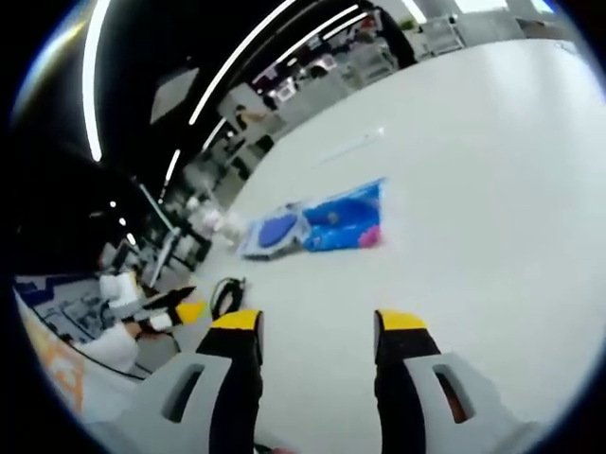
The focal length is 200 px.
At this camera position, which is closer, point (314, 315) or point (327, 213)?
point (314, 315)

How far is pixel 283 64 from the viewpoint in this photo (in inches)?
110.20

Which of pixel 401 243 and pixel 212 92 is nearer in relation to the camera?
pixel 401 243

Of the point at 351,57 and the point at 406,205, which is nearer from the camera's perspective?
the point at 406,205

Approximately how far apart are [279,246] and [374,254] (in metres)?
0.178

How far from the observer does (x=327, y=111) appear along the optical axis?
2.900 feet

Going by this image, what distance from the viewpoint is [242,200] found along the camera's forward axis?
2.606 feet

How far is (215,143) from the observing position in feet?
12.997

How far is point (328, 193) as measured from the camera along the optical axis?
375mm

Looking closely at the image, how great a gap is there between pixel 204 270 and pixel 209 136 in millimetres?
4368

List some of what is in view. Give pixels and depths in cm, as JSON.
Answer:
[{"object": "wrapper", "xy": [346, 225], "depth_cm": 27.5}]

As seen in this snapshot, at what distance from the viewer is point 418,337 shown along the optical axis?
0.070 metres

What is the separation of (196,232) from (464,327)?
0.998m

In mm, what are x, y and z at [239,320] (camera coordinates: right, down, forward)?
(-37, 49, 86)

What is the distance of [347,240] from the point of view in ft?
0.845

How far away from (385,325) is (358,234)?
0.171 meters

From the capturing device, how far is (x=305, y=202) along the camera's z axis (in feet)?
1.321

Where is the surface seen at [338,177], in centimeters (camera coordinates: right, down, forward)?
(4.9, -8.7, 38.6)
